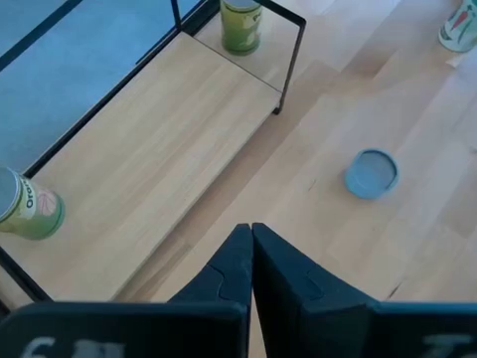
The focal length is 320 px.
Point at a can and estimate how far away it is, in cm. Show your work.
Pixel: (1, 202)
Endpoints: (2, 230), (15, 172)
Apparent span = √((15 − 2)² + (230 − 172)²) = 59 px
Real span ≈ 6.3 cm
Distance from the camera = focal length × real span / apparent span = 320 × 6.3 / 59 = 34.2 cm
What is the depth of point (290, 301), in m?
0.063
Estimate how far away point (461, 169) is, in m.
0.469
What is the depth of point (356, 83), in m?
0.525
